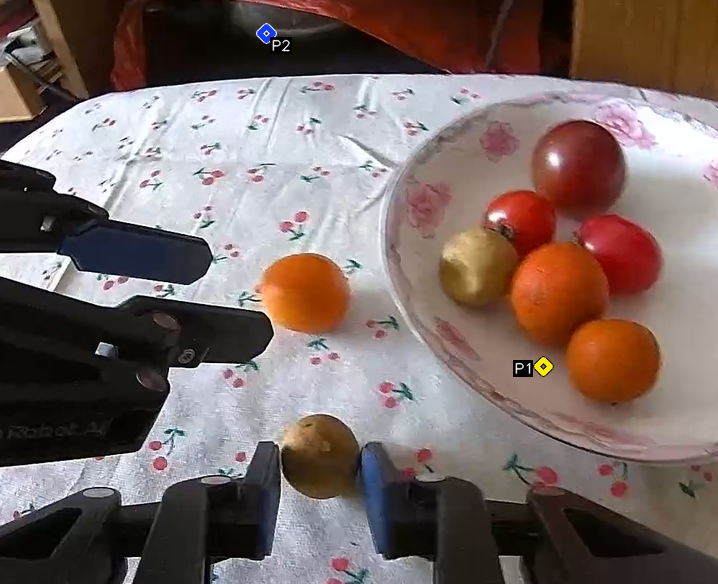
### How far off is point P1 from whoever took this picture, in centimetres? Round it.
18

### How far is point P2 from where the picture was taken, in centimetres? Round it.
42

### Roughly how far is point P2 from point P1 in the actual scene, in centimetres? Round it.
37

